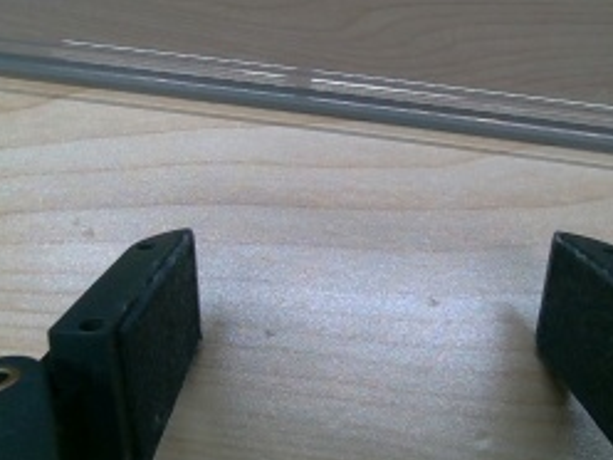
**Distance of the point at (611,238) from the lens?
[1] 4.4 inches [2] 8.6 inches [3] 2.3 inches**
[1]

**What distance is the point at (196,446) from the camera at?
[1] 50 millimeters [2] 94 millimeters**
[2]

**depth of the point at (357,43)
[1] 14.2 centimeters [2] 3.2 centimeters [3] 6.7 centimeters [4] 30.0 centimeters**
[1]

